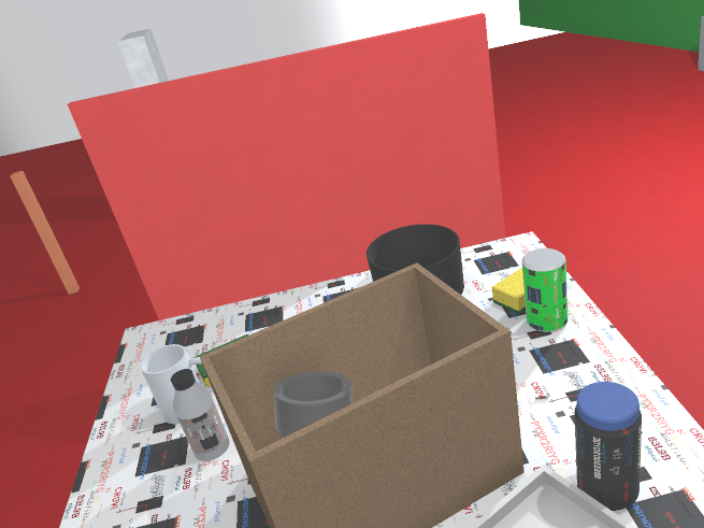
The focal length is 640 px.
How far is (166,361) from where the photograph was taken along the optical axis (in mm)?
1032

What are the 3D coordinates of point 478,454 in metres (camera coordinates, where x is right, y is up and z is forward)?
(0.147, -0.221, 0.740)

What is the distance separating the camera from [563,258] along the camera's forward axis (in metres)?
0.97

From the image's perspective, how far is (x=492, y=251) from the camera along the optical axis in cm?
127.0

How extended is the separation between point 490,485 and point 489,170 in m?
0.87

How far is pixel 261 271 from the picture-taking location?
1535mm

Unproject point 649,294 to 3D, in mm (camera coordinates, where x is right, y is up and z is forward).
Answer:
(965, -98, 2038)

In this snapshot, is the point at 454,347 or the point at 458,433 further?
the point at 454,347

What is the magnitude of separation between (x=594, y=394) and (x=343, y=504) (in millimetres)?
295

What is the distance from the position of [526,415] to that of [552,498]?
0.469 ft

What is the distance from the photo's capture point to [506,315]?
1078 mm

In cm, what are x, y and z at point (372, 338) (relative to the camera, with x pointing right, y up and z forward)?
(2.7, -9.9, 85.5)

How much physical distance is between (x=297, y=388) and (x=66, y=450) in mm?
1470

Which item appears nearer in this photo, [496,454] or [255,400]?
[496,454]

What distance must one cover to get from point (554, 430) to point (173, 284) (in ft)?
3.22

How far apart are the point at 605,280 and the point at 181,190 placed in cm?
145.4

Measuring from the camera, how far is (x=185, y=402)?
88.1cm

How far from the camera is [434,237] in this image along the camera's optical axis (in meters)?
1.22

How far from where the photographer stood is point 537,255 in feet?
3.25

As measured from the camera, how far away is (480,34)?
1336mm
